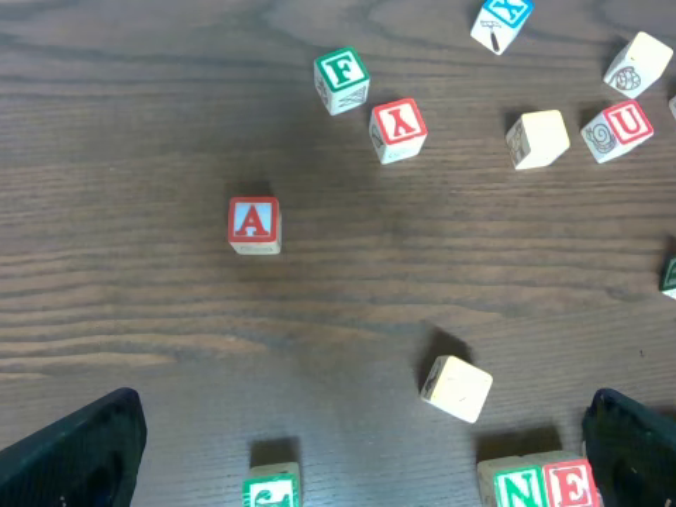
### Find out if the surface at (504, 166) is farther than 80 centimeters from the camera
No

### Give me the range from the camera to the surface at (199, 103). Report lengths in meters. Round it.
About 0.34 meters

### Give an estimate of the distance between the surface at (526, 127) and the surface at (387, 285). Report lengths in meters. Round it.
About 0.15 meters

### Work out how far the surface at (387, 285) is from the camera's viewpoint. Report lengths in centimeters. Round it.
About 31 centimeters

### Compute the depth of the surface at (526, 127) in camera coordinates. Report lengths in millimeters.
About 311 millimeters

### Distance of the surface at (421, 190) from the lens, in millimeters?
About 331 millimeters

